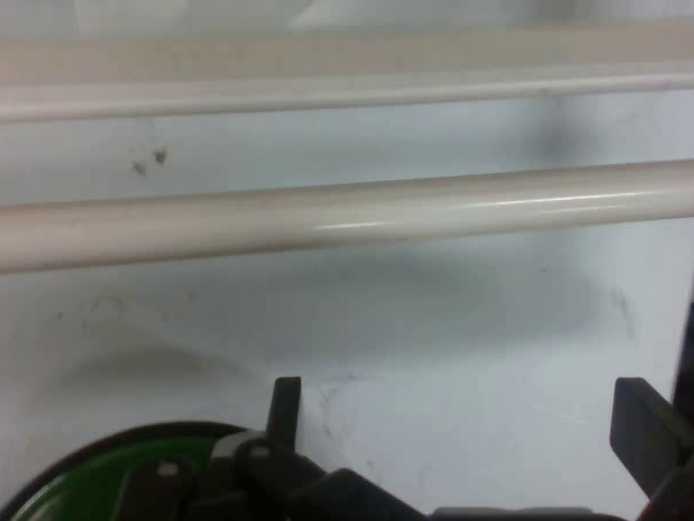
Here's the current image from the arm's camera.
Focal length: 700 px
**Quick check: how far is the point at (664,136) from the green bowl located at (98,488)? [inches]**
I get 13.4 in.

**Checking: how far is the point at (490,97) from my camera right now? [inches]**
Depth: 8.1 in.

**Is the green bowl located at (98,488) less than 5 in out from the lens? Answer yes or no.**
no

**Work out how far the point at (129,91) is from the camera's viewpoint. [inches]**
That's 7.6 in.

**Distance of the point at (554,60) from camera < 19 in? Answer yes or no.**
yes

**Distance, the point at (498,169) to the point at (543,377)? [inches]**
I'd say 4.4 in.

**Could you estimate how far the point at (498,169) is from the camera? [inches]**
Around 14.9 in.

